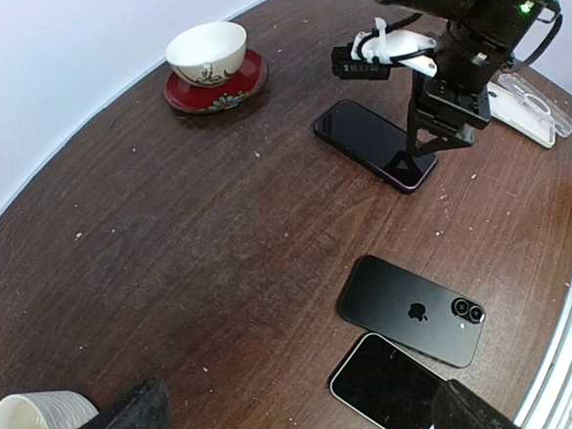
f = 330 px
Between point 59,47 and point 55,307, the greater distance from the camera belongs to point 59,47.
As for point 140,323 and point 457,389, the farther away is point 140,323.
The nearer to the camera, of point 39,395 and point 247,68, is point 39,395.
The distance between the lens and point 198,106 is 43 cm.
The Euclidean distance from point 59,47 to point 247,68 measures 30 cm.
